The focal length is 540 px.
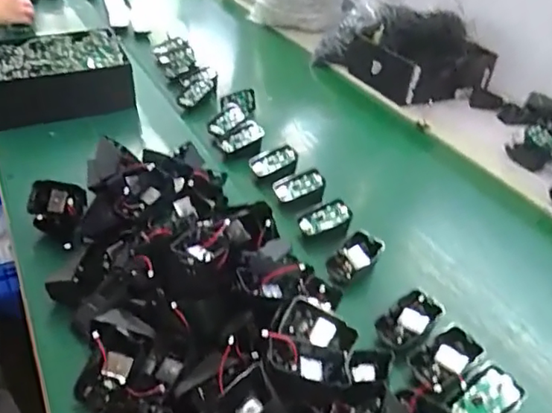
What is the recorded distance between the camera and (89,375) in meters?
0.512

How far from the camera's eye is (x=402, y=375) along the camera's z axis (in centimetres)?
55.6

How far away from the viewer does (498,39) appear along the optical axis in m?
1.590

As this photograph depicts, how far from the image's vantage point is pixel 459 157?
3.283 feet

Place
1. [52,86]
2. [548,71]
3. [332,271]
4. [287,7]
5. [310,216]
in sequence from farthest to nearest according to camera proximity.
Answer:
[548,71], [287,7], [52,86], [310,216], [332,271]

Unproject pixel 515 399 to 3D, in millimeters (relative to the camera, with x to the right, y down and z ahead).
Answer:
(218, 176, 490)

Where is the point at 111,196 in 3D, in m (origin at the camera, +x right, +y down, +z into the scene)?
(-0.191, -0.012, 0.627)

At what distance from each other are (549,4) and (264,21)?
2.583ft

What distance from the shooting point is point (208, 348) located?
1.701 ft

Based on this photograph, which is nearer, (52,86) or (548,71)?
(52,86)

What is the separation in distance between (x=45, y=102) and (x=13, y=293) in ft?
1.099

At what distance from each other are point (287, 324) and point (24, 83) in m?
0.660

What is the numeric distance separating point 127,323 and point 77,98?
0.575 meters

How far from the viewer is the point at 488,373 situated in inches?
20.15

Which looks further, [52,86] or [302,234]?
[52,86]

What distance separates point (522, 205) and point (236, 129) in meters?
0.473

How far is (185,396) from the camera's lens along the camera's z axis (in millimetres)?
459

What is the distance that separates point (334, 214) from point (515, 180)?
405 mm

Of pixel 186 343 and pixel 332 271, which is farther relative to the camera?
pixel 332 271

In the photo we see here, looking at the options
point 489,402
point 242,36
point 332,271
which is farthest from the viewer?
point 242,36

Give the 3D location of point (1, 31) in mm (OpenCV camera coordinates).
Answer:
(-619, -394, 1215)

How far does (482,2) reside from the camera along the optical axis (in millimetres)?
1566

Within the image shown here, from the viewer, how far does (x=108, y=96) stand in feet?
3.228
